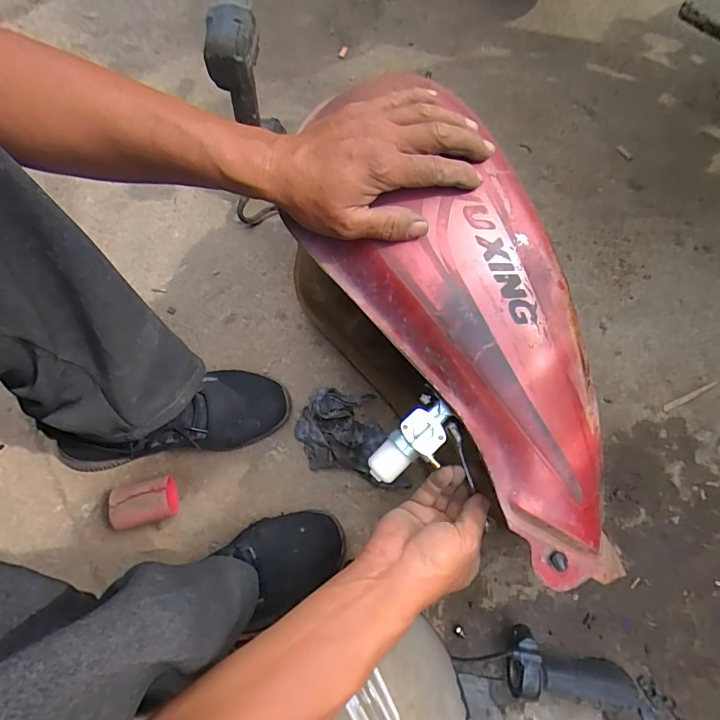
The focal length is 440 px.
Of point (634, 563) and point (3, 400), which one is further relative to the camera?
point (3, 400)

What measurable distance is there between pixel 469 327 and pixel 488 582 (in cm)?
36.2

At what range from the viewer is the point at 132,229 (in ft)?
2.38

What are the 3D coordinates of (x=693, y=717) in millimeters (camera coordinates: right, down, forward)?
(374, 400, 498)

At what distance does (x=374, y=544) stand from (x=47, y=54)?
0.43 m

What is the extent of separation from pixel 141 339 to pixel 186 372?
8.9cm

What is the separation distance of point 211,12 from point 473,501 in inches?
24.86

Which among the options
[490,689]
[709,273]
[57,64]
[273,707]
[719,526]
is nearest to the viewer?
[273,707]

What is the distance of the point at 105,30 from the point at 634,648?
1.34 meters

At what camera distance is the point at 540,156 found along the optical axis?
884mm

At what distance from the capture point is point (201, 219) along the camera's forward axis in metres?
0.74

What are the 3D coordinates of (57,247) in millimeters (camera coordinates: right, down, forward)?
(-210, -78, 309)

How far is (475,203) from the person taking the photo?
14.66 inches

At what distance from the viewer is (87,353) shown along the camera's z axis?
0.40 metres

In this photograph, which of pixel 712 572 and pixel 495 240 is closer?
pixel 495 240

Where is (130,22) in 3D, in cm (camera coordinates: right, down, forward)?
(-45.4, -66.8, 88.0)

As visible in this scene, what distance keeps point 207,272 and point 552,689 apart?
0.70m

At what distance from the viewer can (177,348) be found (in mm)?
462

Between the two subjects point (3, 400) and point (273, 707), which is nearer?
point (273, 707)

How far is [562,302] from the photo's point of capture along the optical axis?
0.37 meters

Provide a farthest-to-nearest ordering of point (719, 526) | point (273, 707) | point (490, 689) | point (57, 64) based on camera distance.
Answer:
point (719, 526)
point (490, 689)
point (57, 64)
point (273, 707)

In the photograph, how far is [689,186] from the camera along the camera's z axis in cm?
76.6

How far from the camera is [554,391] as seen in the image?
0.37 meters
